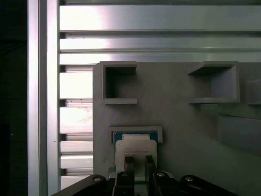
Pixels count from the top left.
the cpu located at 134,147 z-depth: 15.7 centimeters
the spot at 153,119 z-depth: 18.4 centimeters
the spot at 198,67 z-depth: 15.9 centimeters
